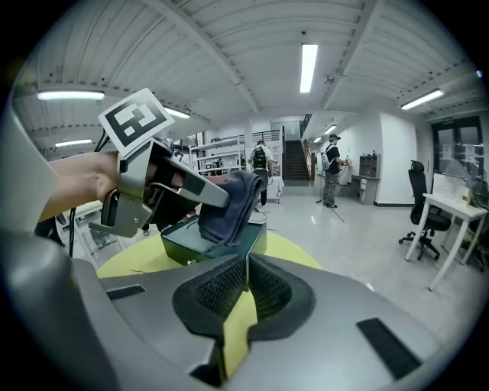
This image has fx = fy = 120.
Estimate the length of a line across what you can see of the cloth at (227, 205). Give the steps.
Actual span ~ 12.3 cm
Endpoints: (213, 242), (241, 171)
Apparent span = sqrt((241 - 213)**2 + (242 - 171)**2) = 76 px
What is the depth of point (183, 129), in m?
3.86
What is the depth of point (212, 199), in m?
0.16
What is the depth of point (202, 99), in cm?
222.4
